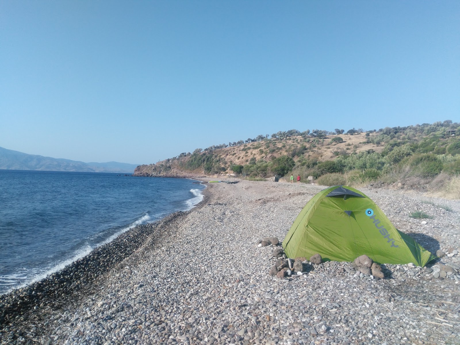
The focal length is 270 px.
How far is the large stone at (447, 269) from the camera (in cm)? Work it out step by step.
Opposite edges: (440, 267), (454, 271)
Physical size: about 33.9 cm
Size in pixels = sqrt((454 - 440)^2 + (271 - 267)^2) = 15 px
Distance = focal length * physical size / size in pixels = 270 * 33.9 / 15 = 610.2 cm
